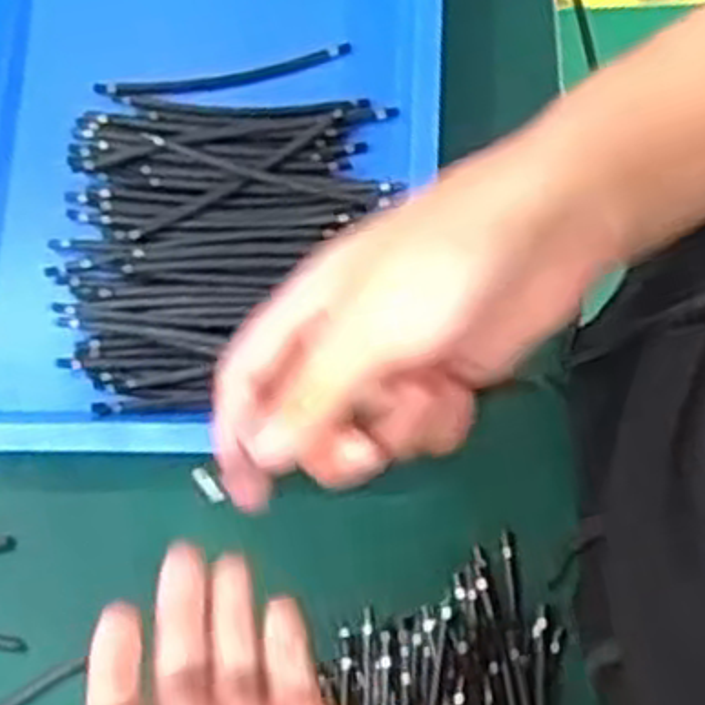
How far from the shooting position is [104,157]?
687 millimetres

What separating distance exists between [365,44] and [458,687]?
0.351 metres

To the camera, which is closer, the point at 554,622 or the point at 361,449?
the point at 361,449

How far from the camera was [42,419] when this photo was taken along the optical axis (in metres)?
0.646

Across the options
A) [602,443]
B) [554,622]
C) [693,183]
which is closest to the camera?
[693,183]

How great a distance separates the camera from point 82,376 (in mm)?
660

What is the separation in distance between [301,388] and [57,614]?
286 millimetres

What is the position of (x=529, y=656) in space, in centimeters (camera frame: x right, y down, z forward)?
(8.6, 14.5, 61.0)

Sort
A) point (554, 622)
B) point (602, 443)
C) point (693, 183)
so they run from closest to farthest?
point (693, 183) → point (602, 443) → point (554, 622)

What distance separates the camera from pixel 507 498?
626mm

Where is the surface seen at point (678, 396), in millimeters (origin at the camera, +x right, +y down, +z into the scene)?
(106, 14, 402)

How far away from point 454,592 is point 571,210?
0.280 m

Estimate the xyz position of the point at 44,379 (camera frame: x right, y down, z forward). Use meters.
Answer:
(-0.155, 0.013, 0.664)

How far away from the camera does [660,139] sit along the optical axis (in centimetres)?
38.3

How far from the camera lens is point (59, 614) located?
2.097ft

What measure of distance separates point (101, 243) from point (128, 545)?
156mm

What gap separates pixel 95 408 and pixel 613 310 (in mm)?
307

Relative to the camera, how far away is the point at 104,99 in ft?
2.303

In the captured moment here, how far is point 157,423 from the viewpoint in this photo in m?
0.631

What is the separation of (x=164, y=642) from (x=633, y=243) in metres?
0.205

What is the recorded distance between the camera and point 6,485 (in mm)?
659

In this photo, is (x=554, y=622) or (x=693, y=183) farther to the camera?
(x=554, y=622)
